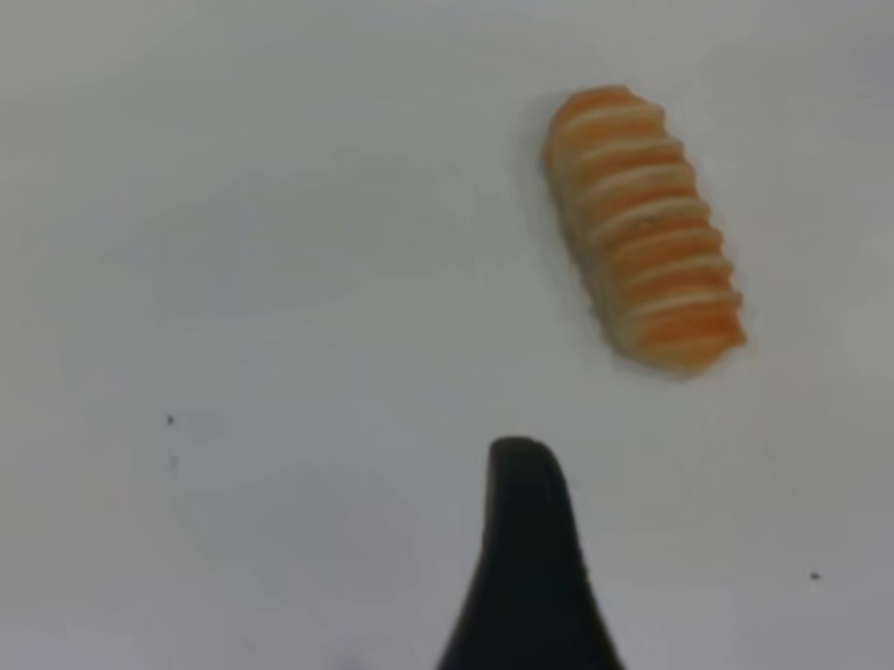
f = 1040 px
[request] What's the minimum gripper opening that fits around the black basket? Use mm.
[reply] No black basket in view
